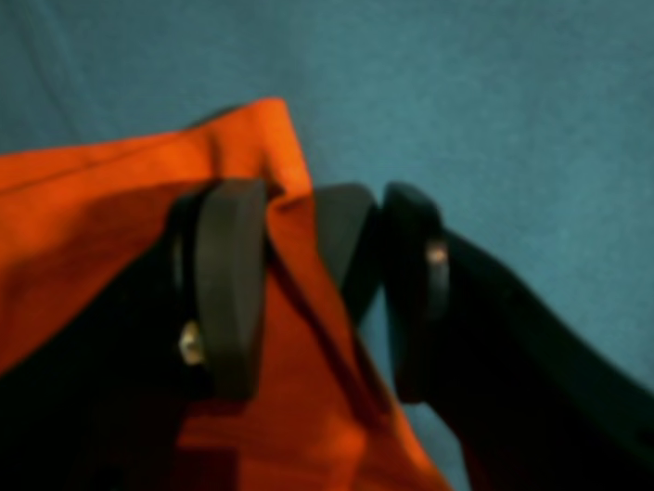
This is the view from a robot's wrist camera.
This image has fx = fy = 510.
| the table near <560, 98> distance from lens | 11.0 cm |
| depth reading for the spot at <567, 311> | 11.6 cm |
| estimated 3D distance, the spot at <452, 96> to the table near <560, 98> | 2.3 cm |
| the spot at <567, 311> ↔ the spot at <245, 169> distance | 7.9 cm |
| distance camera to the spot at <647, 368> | 11.8 cm |
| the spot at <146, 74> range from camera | 10.7 cm |
